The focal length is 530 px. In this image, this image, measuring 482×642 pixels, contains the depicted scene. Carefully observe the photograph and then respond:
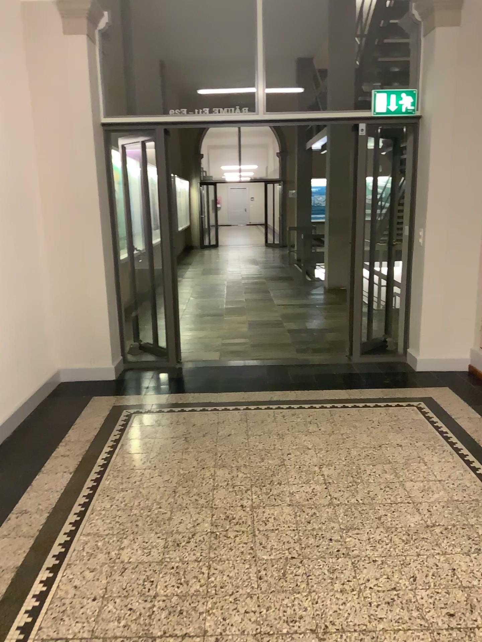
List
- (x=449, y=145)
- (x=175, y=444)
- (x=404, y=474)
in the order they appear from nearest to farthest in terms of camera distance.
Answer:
(x=404, y=474), (x=175, y=444), (x=449, y=145)

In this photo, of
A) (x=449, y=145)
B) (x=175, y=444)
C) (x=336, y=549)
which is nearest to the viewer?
(x=336, y=549)

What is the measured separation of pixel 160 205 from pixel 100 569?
3.28 metres

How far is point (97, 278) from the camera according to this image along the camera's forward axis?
443 cm

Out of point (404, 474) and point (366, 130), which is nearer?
point (404, 474)

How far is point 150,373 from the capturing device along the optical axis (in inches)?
180

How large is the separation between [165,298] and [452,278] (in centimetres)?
249

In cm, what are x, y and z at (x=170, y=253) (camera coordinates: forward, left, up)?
(487, 63, 55)

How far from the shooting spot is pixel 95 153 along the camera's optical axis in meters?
4.24

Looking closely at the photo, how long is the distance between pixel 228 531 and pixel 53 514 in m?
0.88

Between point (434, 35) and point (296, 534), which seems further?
point (434, 35)

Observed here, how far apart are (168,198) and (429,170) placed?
2.23 m

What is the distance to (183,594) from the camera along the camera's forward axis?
2072 mm

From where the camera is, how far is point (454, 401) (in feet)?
12.9

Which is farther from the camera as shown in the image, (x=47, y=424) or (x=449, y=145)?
(x=449, y=145)

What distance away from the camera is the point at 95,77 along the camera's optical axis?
162 inches

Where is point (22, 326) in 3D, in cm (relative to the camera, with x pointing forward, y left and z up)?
(382, 155, -9)

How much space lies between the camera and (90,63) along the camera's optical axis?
13.3 ft

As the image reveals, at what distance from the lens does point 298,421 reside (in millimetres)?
3686

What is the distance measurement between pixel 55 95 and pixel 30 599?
141 inches

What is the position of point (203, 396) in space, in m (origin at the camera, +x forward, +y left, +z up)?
(4.20, 0.29, -0.65)

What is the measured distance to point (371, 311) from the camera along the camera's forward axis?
15.9 ft

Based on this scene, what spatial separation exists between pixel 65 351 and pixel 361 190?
114 inches
